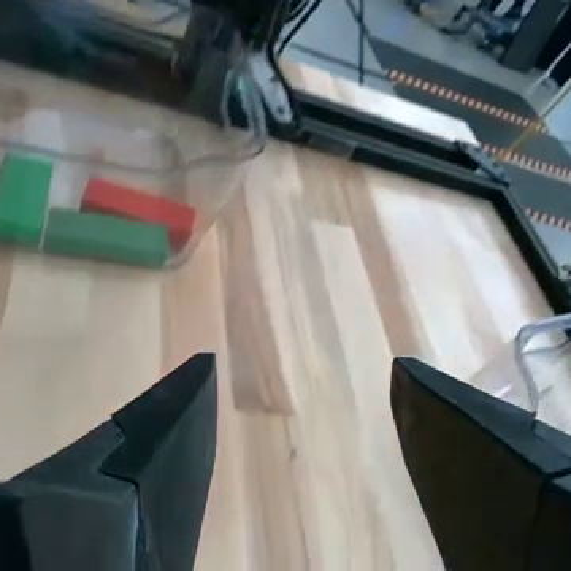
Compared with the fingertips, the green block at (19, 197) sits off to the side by 16.1cm left.
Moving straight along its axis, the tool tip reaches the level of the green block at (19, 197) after 21.6cm.
